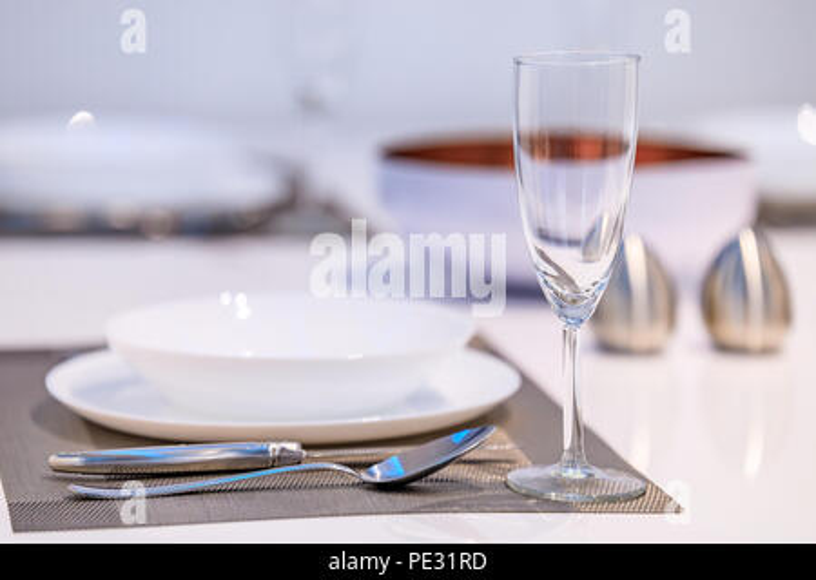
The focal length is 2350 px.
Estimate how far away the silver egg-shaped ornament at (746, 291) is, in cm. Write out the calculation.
Opposite edges: (746, 228), (746, 353)
Physical size parallel to the image plane ≈ 7.3 cm
Size in the image = 353 - 228 = 125 px
Depth = focal length · physical size / size in the image = 2350 · 7.3 / 125 = 137.2 cm
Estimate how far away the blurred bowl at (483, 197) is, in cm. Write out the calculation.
Opposite edges: (380, 200), (757, 200)
Physical size parallel to the image plane ≈ 24.8 cm
Size in the image = 757 - 380 = 377 px
Depth = focal length · physical size / size in the image = 2350 · 24.8 / 377 = 154.6 cm
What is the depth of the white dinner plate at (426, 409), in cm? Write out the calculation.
Opposite edges: (47, 389), (519, 389)
Physical size parallel to the image plane ≈ 23.3 cm
Size in the image = 519 - 47 = 472 px
Depth = focal length · physical size / size in the image = 2350 · 23.3 / 472 = 116.0 cm
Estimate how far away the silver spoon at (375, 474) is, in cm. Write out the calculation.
Opposite edges: (76, 496), (489, 437)
Physical size parallel to the image plane ≈ 18.9 cm
Size in the image = √((489 - 76)² + (496 - 437)²) = 417 px
Depth = focal length · physical size / size in the image = 2350 · 18.9 / 417 = 106.5 cm
